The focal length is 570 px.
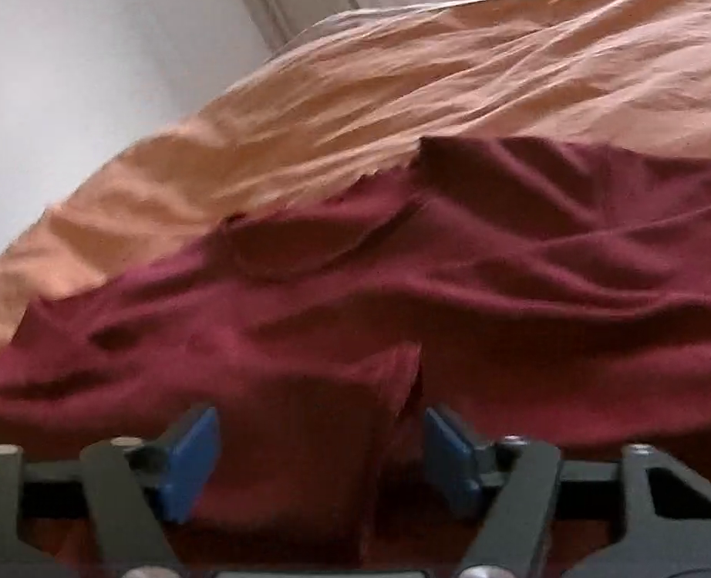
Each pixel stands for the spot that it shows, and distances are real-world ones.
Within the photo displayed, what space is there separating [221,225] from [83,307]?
0.418 feet

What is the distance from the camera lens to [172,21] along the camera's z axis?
7.566 feet

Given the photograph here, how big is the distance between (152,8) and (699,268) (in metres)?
2.581

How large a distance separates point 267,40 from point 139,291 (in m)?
2.750

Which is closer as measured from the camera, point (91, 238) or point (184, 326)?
point (184, 326)

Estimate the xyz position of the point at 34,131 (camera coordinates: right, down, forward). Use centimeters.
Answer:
(-114.9, -56.3, 177.4)

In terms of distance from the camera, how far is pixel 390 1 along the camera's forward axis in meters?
2.479

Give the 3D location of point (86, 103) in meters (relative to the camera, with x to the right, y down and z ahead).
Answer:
(-1.029, -0.714, 1.952)

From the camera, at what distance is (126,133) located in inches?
83.13

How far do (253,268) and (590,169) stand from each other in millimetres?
214

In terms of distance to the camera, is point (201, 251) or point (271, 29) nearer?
point (201, 251)

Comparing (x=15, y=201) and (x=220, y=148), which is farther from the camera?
(x=15, y=201)

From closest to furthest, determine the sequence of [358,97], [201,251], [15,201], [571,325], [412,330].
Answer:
[571,325] → [412,330] → [201,251] → [358,97] → [15,201]

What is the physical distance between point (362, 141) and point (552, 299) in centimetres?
28.9

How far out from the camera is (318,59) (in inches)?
23.34

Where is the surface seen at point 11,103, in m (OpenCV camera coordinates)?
(-1.213, -0.653, 1.689)

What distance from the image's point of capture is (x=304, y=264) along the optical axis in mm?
339

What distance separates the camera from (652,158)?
0.882 feet

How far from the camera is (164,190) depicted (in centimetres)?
60.2

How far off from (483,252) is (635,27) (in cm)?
32.3

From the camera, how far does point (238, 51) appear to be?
2645 mm

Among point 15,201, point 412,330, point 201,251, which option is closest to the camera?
point 412,330

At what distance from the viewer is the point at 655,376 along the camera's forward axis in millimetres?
160
